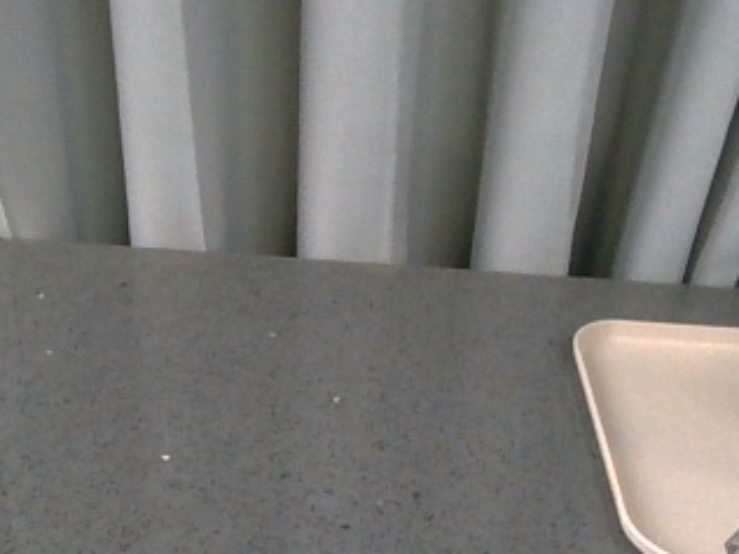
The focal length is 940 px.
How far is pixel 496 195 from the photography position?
2.297ft

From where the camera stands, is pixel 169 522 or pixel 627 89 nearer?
pixel 169 522

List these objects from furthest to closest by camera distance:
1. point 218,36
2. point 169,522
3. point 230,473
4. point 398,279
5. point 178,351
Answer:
point 398,279 → point 218,36 → point 178,351 → point 230,473 → point 169,522

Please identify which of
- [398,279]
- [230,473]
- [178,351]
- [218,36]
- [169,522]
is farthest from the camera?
[398,279]

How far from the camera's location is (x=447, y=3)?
0.64 m

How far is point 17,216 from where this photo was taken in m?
0.71

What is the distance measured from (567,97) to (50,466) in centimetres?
40.8

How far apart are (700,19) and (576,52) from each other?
7.8 centimetres

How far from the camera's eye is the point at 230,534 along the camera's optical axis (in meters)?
0.44

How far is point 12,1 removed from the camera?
2.061 feet

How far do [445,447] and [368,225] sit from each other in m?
0.24

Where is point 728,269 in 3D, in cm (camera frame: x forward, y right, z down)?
(71.4, 26.0, -0.4)

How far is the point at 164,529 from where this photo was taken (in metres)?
0.44

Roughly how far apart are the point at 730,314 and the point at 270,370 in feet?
1.08

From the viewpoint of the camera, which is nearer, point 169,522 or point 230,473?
point 169,522

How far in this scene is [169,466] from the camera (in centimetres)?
48.2

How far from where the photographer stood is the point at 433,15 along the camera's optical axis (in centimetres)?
63.8

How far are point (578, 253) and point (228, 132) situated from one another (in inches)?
11.35

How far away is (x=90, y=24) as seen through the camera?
66.1cm

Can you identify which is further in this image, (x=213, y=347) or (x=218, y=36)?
(x=218, y=36)

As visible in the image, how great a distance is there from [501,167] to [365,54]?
130mm

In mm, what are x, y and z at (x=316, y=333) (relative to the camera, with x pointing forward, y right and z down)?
(620, -36, 38)

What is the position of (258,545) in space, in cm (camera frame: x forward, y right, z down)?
(43.4, -5.3, 12.8)
